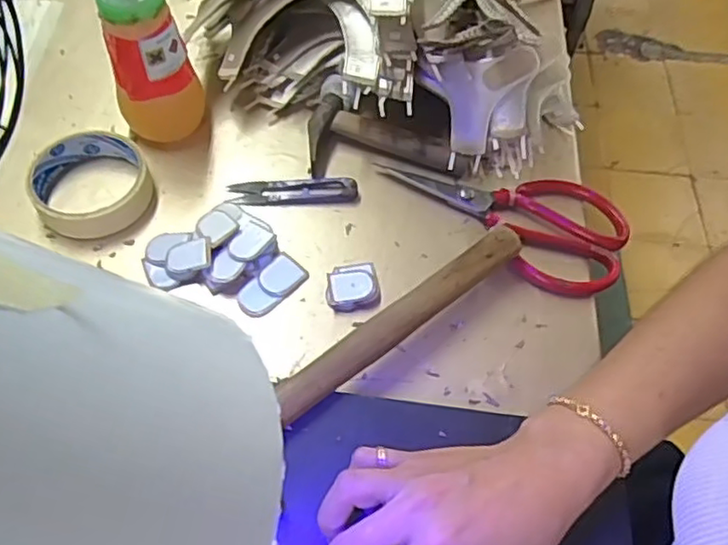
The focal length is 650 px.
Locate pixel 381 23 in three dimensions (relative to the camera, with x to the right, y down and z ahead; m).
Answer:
(0.013, -0.184, 0.480)

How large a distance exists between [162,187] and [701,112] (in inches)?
58.27

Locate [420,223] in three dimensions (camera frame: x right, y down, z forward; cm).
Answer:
(4.3, -3.8, 49.9)

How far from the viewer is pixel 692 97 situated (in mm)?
1609

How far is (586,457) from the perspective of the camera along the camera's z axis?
337 millimetres

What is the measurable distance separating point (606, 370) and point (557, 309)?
97 mm

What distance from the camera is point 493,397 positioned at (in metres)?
0.428

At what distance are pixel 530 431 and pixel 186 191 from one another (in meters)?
0.312

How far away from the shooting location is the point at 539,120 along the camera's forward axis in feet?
1.819

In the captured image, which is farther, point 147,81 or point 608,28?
point 608,28

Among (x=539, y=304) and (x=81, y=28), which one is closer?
(x=539, y=304)

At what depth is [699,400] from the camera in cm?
36.3

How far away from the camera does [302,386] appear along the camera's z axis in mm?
381

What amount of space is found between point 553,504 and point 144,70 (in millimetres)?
393

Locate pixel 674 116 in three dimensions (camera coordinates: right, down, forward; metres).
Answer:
(0.746, -0.374, 1.576)

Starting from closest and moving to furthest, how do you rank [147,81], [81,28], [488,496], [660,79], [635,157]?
[488,496] → [147,81] → [81,28] → [635,157] → [660,79]

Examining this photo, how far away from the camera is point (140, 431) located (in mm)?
90

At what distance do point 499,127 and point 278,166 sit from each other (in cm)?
18.0

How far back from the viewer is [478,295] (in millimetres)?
469

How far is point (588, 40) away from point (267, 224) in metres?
1.508

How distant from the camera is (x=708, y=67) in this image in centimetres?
169.2

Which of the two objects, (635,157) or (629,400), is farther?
(635,157)

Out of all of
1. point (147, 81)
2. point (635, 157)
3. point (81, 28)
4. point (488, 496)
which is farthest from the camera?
point (635, 157)
